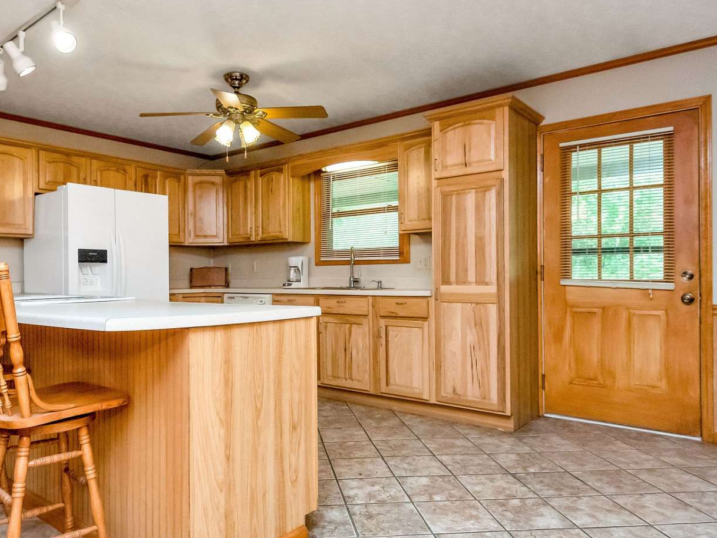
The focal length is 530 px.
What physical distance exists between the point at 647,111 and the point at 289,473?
10.7ft

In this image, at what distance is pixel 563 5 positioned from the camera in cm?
302

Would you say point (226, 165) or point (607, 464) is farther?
point (226, 165)

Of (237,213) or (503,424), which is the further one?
(237,213)

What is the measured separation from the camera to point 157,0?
2697 millimetres

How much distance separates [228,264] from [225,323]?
458 cm

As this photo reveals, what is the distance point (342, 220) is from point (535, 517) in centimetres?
338

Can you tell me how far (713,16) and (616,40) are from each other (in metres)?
0.46

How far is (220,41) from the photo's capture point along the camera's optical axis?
3.20 meters

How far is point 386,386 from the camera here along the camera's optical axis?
4.11m

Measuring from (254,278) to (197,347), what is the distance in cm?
430

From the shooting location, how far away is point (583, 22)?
322 centimetres

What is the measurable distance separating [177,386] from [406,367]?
267 cm

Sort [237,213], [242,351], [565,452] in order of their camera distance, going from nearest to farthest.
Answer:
1. [242,351]
2. [565,452]
3. [237,213]

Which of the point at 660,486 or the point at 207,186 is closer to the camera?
the point at 660,486

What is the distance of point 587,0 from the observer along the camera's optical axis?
117 inches

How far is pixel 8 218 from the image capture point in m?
4.05

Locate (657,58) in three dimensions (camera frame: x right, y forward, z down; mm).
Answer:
(1862, 3673, -1316)

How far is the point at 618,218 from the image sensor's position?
3.76 m

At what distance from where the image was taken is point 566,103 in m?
3.98

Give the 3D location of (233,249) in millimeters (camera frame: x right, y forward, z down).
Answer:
(-1439, 5947, -214)

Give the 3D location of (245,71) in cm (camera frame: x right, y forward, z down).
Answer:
(-79, 367, -135)

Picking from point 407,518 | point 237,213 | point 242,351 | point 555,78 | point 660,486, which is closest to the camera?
point 242,351
